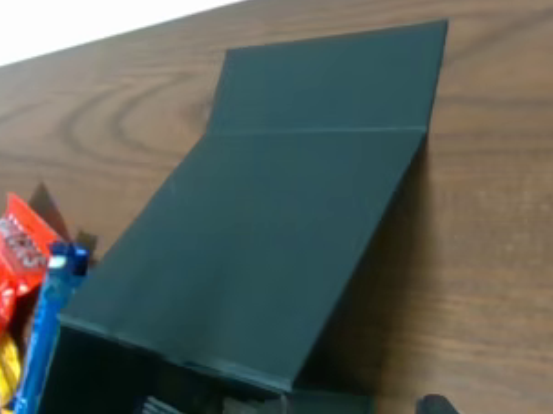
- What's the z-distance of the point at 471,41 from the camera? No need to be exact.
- 36 cm
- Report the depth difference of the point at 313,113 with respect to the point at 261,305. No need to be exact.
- 11 cm
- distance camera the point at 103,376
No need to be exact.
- 42 cm
